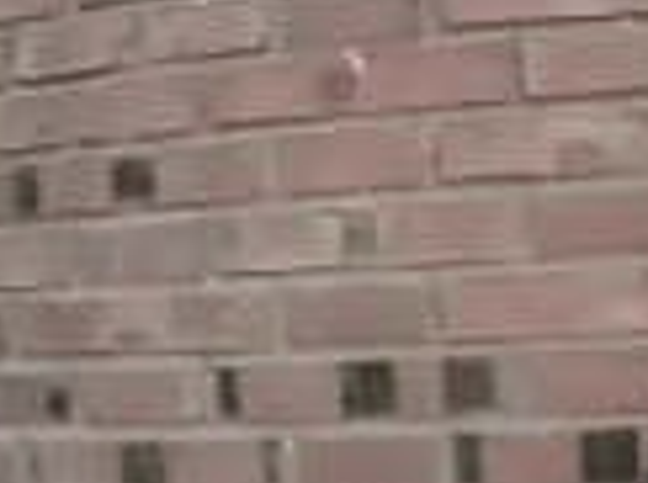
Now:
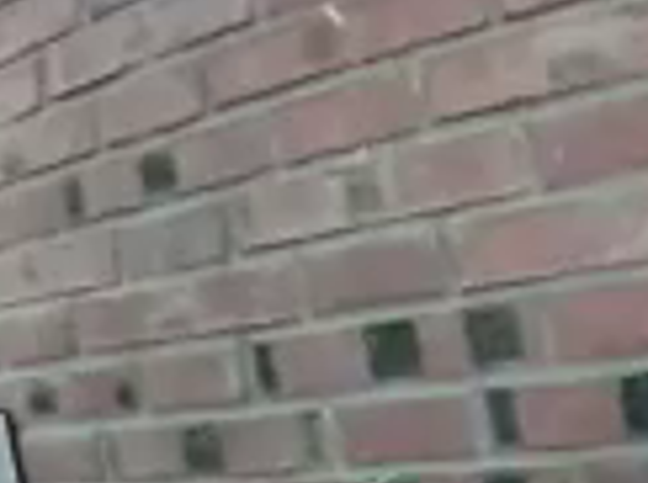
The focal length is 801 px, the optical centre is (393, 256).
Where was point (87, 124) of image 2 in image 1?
[57, 116]
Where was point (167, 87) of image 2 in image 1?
[159, 96]
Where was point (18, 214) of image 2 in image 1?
out of view
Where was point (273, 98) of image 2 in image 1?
[276, 128]
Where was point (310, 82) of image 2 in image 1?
[318, 121]
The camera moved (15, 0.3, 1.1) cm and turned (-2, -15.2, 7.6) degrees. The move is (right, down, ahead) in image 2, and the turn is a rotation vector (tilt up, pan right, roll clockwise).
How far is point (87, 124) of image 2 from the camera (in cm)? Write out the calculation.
Match in image 1: (57, 116)
Lens distortion: too large to triangulate
Depth ~ 67.6 cm
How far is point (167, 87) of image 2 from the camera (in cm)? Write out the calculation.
Match in image 1: (159, 96)
Lens distortion: too large to triangulate
Depth ~ 63.7 cm
